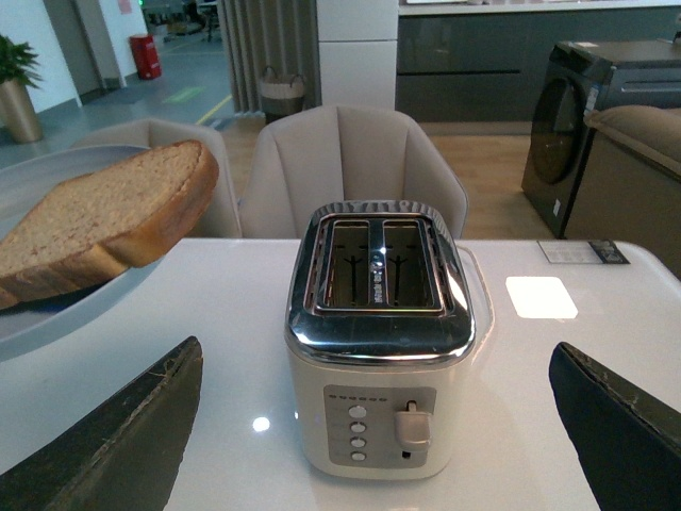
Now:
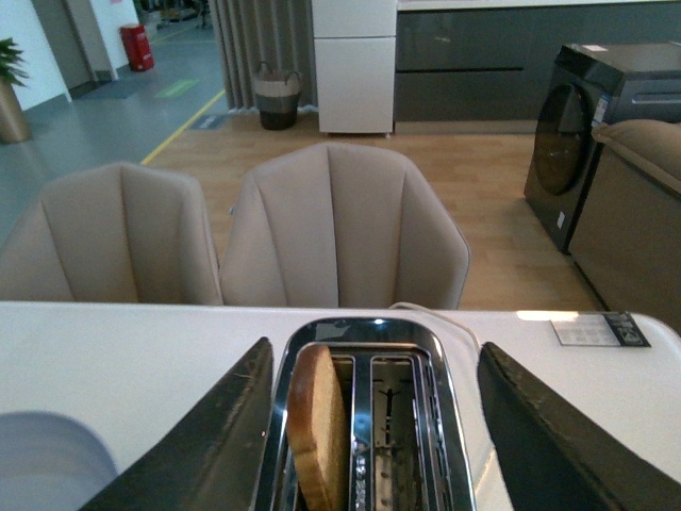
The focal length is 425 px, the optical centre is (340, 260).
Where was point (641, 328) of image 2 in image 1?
[621, 251]
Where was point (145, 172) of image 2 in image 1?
[172, 126]
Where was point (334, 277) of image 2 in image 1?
hidden
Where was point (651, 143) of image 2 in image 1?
[639, 123]
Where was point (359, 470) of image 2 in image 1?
[375, 275]
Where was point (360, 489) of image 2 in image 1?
[377, 288]
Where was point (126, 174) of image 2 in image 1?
[154, 128]
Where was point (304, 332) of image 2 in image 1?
[325, 207]
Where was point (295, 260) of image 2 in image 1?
[307, 208]
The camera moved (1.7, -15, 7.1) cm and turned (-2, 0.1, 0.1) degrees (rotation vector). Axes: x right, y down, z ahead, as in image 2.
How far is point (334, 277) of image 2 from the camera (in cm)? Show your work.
In image 1: hidden, so can't triangulate
Estimated depth ≈ 90.7 cm
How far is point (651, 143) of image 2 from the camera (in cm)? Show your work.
In image 1: (639, 123)
Lens distortion: small
Corrected for the turn = (639, 123) rotated by (2, -0.1, -0.1) degrees = (641, 106)
Shift in y = 106 - 143 = -37 px
Pixels from centre = 106 - 260 = -154 px
Depth = (focal length · move down - pixels from centre · move ahead) / shift = (425 · (-15) - (-154) · 7.1) / (-37) = (-6375 - (-1093.4)) / (-37) = -5281.6 / (-37) = 142.7 cm
